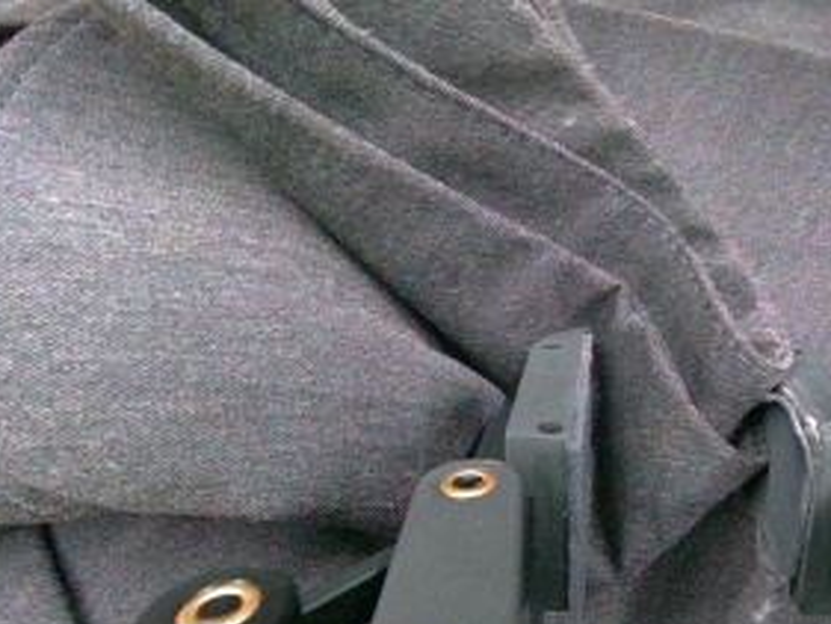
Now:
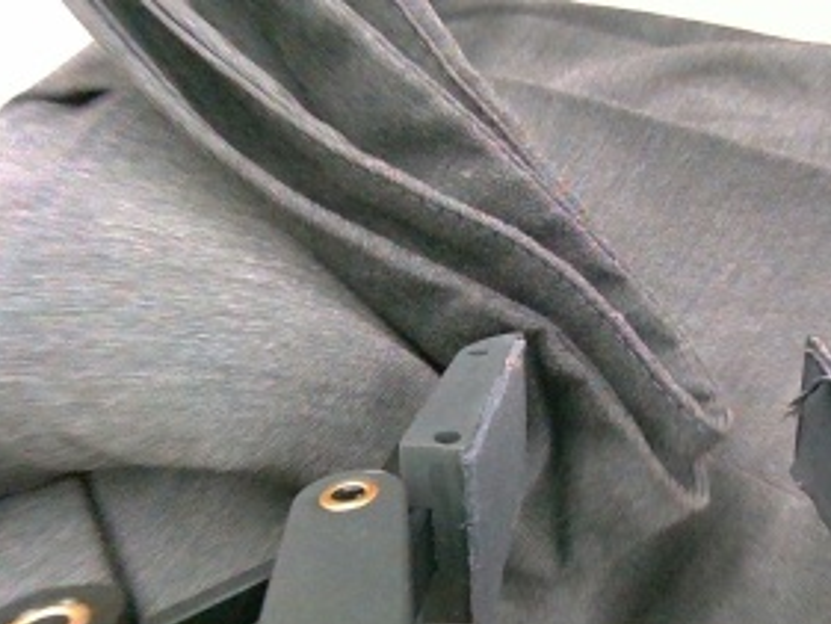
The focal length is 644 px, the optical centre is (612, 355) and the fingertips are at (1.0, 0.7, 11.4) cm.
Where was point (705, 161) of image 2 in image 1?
[771, 80]
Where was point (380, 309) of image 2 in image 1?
[413, 299]
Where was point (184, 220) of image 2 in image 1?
[155, 191]
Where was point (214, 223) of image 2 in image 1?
[194, 193]
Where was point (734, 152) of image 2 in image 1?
[808, 67]
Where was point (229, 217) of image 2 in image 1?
[212, 184]
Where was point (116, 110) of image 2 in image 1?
[39, 48]
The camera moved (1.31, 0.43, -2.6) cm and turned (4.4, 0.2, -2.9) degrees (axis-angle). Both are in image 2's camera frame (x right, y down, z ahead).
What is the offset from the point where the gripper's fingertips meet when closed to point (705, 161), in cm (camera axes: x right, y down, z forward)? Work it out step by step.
Match in image 1: (771, 80)
Lens distortion: small
With the camera's turn undone = (771, 80) rotated by (-4.4, -0.2, 2.9) degrees = (776, 145)
Parallax in x = 776 - 705 = 71 px
Pixels from centre = 776 - 612 = 164 px
Depth = (focal length · move right - pixels from centre · move ahead) / parallax = (644 · 1.31 - 164 · (-2.6)) / 71 = (843.64 - (-426.4)) / 71 = 1270.04 / 71 = 17.9 cm
Right of the camera = (x - centre x) · depth / focal length = (705 - 612) · 17.9 / 644 = 2.6 cm
Down from the camera = (y - centre y) · depth / focal length = (161 - 355) · 17.9 / 644 = -5.4 cm
From the fingertips = (right, down, depth) - fingertips = (2.6, -5.4, 17.9) - (1.0, 0.7, 11.4) = (1.6, -6.1, 6.5) cm
If I closed now, would that point be between the fingertips? no
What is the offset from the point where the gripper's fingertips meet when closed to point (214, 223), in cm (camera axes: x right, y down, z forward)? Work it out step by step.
Match in image 1: (194, 193)
Lens distortion: small
With the camera's turn undone = (194, 193) rotated by (-4.4, -0.2, 2.9) degrees = (205, 224)
Parallax in x = 205 - 214 = -9 px, too small to triangulate
Depth by eye ≈ 10.3 cm
Right of the camera = (x - centre x) · depth / focal length = (214 - 612) · 10.3 / 644 = -6.4 cm
Down from the camera = (y - centre y) · depth / focal length = (223 - 355) · 10.3 / 644 = -2.1 cm
From the fingertips = (right, down, depth) - fingertips = (-6.4, -2.1, 10.3) - (1.0, 0.7, 11.4) = (-7.4, -2.8, -1.1) cm
If I closed now, would that point be between the fingertips? no
